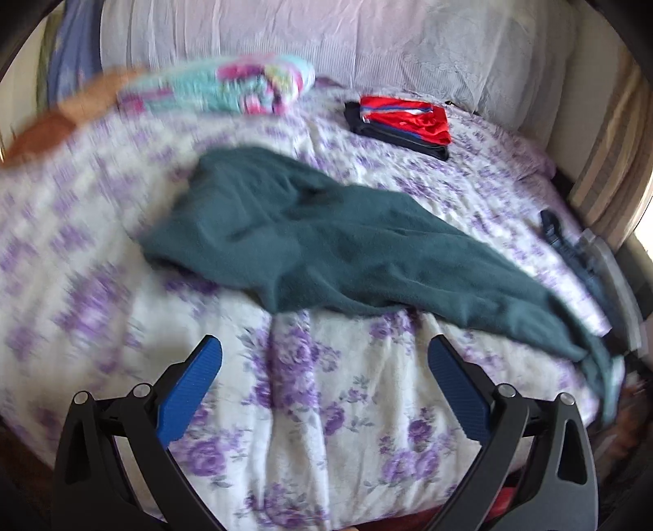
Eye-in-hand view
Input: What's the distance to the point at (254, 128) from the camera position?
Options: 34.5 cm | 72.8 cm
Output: 34.5 cm
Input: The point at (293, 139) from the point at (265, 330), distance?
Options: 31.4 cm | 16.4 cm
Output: 31.4 cm
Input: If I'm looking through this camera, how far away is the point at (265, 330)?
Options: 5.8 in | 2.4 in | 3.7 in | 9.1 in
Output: 5.8 in
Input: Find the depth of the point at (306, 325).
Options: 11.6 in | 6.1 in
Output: 6.1 in
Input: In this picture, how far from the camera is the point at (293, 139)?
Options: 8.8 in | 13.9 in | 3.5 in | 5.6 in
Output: 13.9 in
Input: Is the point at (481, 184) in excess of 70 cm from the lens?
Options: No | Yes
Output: No
